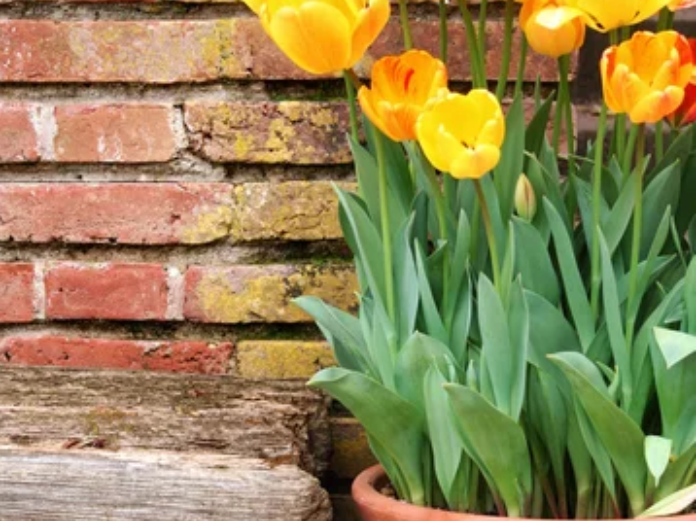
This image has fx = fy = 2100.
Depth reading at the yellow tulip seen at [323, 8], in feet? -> 4.0 ft
